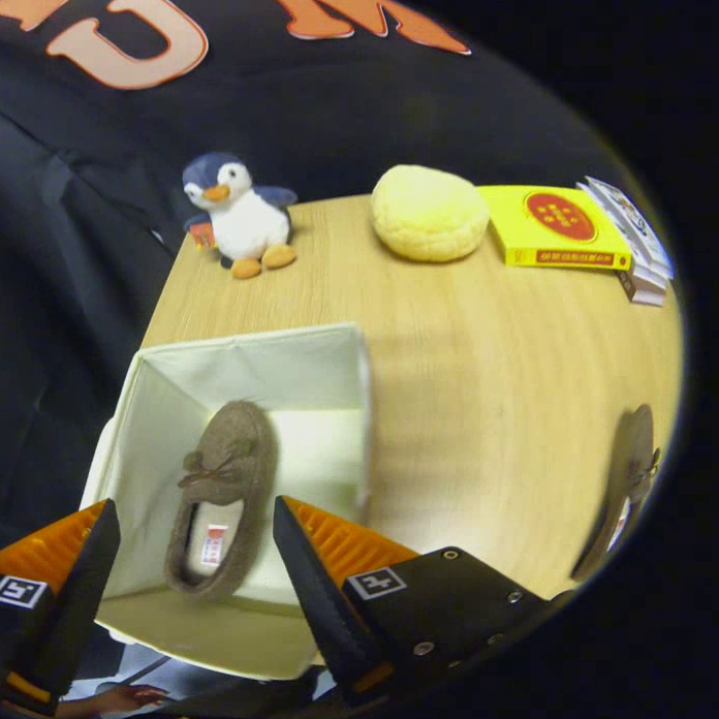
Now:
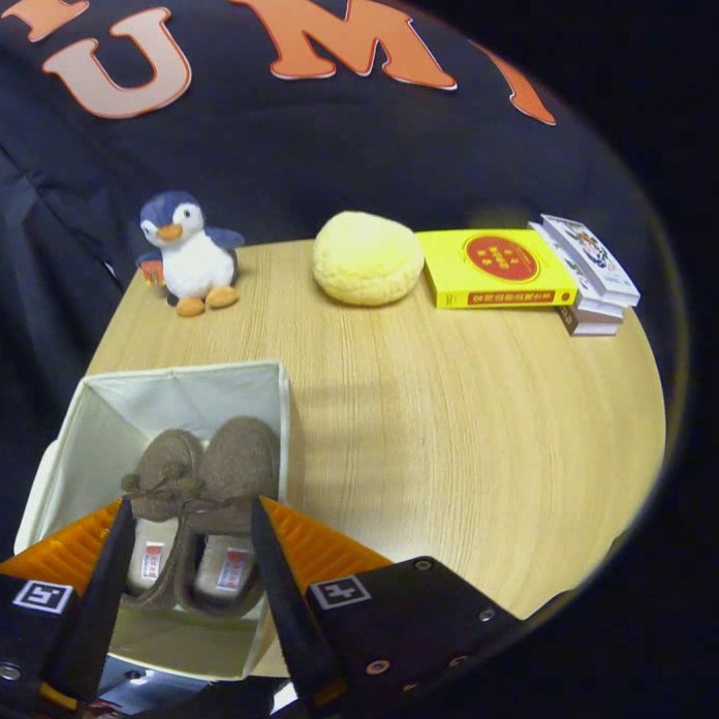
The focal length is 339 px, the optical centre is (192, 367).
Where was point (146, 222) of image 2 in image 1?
[189, 185]
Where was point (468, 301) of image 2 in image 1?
[536, 258]
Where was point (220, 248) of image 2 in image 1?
[272, 206]
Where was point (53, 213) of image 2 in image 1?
[91, 187]
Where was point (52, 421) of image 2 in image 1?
[110, 399]
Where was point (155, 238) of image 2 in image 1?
[201, 200]
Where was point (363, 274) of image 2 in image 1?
[428, 227]
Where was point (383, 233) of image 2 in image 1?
[443, 186]
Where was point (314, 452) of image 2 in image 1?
[388, 422]
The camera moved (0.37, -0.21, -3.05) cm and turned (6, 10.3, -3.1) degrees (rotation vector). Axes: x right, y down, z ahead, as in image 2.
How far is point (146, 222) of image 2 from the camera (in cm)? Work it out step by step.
Same point in image 1: (189, 185)
Lens distortion: too large to triangulate
Depth by eye ≈ 47.5 cm
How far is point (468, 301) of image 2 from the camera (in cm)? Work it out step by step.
Same point in image 1: (536, 258)
Lens distortion: too large to triangulate
Depth by eye ≈ 36.4 cm
